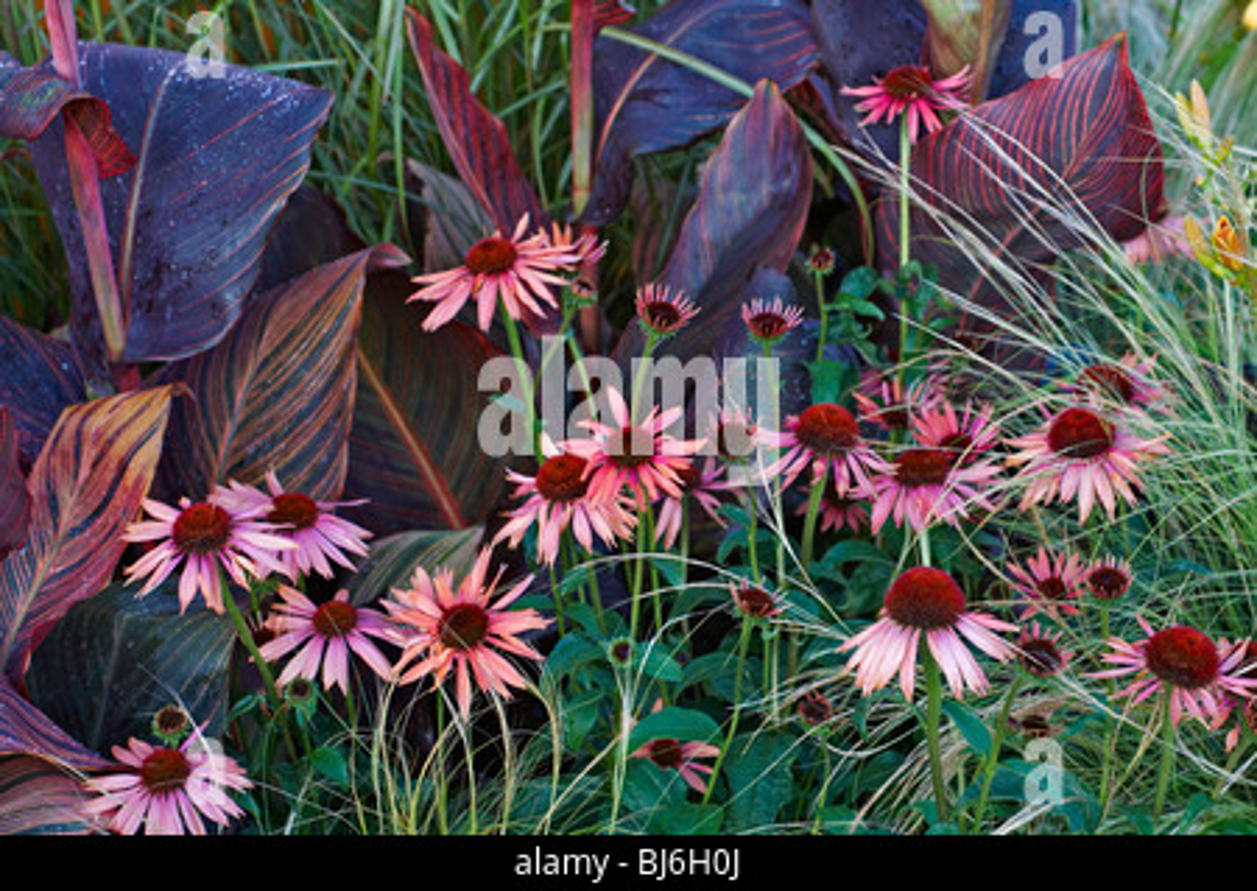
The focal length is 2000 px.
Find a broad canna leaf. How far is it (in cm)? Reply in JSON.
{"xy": [182, 191], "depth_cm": 126.8}
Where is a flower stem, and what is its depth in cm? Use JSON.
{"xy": [934, 730], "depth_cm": 97.8}
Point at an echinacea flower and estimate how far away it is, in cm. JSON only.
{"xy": [928, 624], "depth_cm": 94.9}
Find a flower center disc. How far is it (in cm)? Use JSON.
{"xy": [925, 599], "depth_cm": 94.7}
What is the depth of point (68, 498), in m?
1.161
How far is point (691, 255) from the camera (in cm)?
132.5
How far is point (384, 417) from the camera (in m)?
1.309
